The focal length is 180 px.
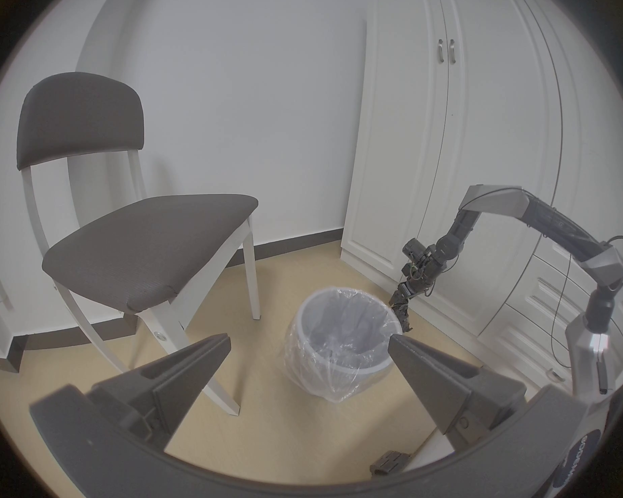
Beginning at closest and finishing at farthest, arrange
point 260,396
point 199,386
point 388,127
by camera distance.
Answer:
point 199,386
point 260,396
point 388,127

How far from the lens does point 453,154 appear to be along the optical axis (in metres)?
0.44

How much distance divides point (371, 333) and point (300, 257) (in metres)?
0.67

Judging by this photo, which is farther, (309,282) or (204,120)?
(309,282)

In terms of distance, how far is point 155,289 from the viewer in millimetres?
115

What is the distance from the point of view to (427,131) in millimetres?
484

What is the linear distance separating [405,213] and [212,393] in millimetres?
796

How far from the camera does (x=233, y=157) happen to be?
0.66 meters

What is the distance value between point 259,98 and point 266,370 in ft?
3.36

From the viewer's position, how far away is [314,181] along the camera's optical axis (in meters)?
0.95

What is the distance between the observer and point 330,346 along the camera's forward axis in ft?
1.48

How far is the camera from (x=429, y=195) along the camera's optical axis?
0.55 metres

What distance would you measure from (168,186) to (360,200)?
85.2cm

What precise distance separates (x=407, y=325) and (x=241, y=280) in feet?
2.37

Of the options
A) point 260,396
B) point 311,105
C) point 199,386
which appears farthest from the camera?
point 311,105

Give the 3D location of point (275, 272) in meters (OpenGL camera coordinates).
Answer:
(-0.184, -0.121, -0.871)

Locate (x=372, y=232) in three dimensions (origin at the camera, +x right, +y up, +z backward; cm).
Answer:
(28.8, 7.6, -80.2)

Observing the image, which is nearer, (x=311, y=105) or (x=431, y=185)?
(x=431, y=185)

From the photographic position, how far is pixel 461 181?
17.50 inches

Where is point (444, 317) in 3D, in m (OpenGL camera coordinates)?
(0.545, -0.276, -0.578)

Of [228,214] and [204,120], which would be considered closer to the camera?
[228,214]

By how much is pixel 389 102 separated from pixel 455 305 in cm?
85.1

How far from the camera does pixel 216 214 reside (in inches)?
10.77
